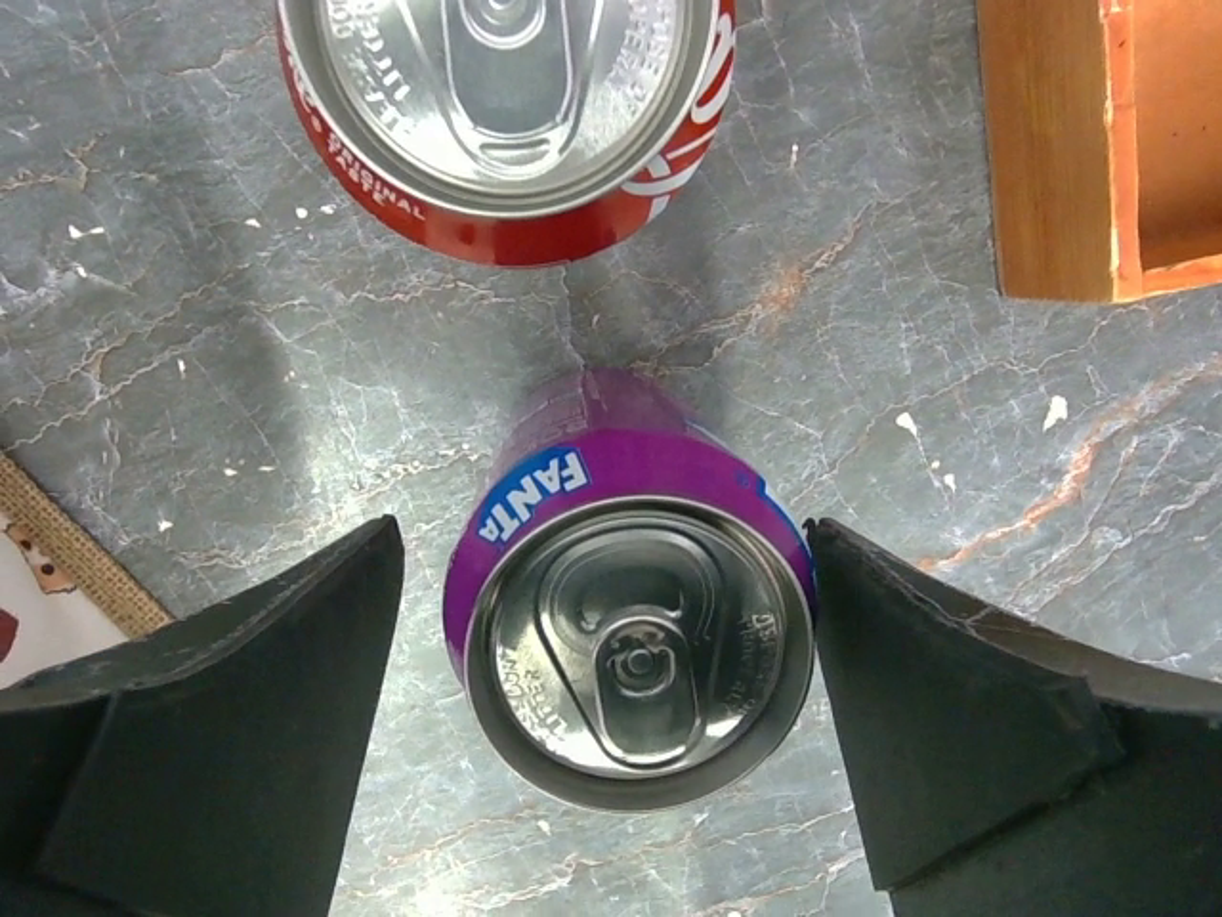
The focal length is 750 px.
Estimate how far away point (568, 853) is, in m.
0.253
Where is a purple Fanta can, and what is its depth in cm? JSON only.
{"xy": [631, 612], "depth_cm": 11.2}
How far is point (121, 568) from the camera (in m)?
0.219
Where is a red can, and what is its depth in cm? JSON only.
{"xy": [510, 132], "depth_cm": 9.5}
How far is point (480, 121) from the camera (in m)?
0.094
